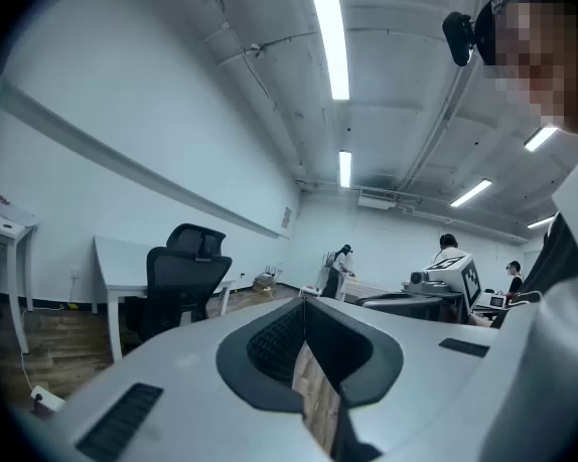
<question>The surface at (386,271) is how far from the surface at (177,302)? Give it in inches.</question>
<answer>168.5 inches or so.</answer>
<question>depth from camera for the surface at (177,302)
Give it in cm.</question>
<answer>About 74.8 centimeters from the camera.</answer>
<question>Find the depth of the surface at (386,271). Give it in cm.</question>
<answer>I'd estimate 351.4 centimeters.</answer>
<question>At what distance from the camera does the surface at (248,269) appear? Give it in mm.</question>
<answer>About 3089 millimeters.</answer>
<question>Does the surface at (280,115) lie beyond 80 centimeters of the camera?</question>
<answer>Yes</answer>
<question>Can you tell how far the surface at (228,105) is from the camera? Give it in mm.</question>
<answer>Close to 1599 millimeters.</answer>
